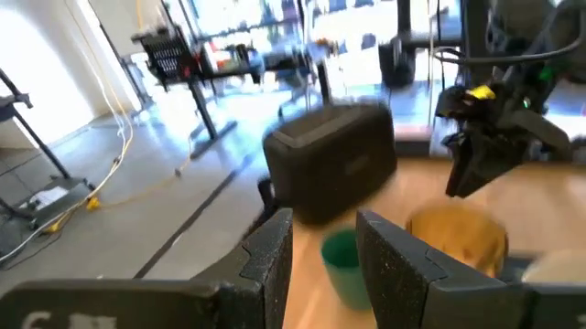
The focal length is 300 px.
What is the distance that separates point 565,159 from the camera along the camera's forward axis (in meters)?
0.541

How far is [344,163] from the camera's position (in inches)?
20.37

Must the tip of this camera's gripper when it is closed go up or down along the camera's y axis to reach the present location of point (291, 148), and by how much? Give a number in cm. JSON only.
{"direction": "up", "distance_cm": 5.0}

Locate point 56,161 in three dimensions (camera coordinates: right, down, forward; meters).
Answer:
(-2.278, -0.060, 2.788)

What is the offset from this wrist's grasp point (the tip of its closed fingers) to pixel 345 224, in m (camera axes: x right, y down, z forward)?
(0.083, 0.087, 0.445)

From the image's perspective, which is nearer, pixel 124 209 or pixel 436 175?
pixel 436 175

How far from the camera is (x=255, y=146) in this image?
286.0 centimetres

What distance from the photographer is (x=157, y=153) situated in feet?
10.588

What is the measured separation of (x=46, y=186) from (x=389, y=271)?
11.951ft

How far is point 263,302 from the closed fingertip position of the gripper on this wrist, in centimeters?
5.4

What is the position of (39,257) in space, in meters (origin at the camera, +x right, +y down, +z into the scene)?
(-1.892, 0.664, 2.167)

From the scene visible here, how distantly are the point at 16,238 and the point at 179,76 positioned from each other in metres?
1.834

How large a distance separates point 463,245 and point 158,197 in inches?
99.99

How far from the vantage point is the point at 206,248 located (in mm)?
1842

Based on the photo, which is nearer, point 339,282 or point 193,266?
point 339,282

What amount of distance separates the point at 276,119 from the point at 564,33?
307.0 cm

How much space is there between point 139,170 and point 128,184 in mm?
230

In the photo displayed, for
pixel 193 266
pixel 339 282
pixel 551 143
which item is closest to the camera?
pixel 551 143

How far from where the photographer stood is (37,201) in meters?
2.616

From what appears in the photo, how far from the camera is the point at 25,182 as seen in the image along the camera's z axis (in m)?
3.023

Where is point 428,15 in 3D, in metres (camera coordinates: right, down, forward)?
(0.470, -0.539, 1.043)

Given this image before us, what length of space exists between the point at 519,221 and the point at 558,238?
0.050 metres

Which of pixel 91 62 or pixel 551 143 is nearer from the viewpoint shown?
pixel 551 143

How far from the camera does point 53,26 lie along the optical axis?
151.11 inches

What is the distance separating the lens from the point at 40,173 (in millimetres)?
3145

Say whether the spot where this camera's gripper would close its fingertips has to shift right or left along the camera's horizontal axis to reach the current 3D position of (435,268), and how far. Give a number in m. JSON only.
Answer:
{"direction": "right", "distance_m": 0.020}

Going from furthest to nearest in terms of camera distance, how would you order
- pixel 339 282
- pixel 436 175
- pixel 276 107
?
pixel 276 107 → pixel 436 175 → pixel 339 282
